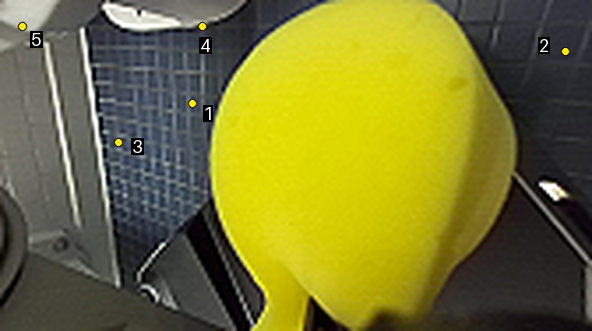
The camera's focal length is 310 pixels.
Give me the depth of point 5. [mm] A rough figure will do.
364 millimetres
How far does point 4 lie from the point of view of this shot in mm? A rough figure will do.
710 millimetres
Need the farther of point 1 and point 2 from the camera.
point 1
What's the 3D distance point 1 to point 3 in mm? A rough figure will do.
374 millimetres
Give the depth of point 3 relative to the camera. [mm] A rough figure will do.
986 millimetres
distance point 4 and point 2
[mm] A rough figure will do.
672 millimetres
